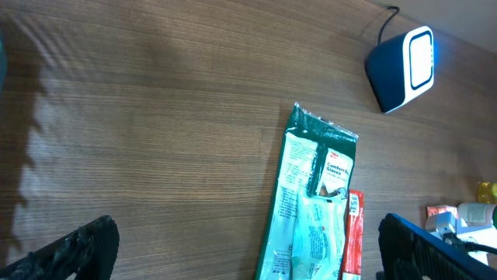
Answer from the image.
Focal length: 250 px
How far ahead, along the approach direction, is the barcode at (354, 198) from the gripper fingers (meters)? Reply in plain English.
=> The barcode at (354, 198) lies ahead of the gripper tips, along the gripper axis, by 0.244 m.
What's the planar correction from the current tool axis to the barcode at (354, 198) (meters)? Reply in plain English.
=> The alignment correction needed for the barcode at (354, 198) in the gripper's frame is 0.164 m right and 0.183 m down.
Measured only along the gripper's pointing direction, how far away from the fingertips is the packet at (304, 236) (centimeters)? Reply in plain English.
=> Ignoring sideways offset, the packet at (304, 236) is ahead of the fingertips along the gripper's axis by 16.0 cm.
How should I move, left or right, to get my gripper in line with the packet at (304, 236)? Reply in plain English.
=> In this image, the packet at (304, 236) sits on the gripper's right.
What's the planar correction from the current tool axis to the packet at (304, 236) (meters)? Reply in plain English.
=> To line the gripper up with the packet at (304, 236) in its own frame, it should move 0.069 m right and 0.175 m down.
